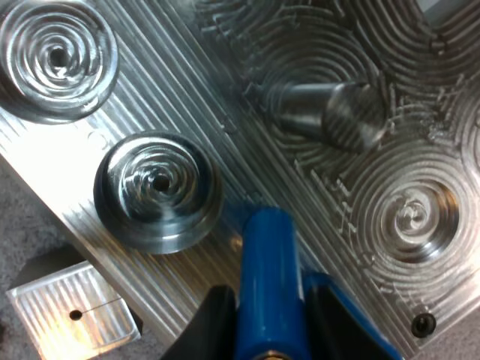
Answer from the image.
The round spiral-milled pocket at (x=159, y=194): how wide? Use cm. 4.0 centimetres
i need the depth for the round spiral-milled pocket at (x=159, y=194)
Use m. 0.152 metres
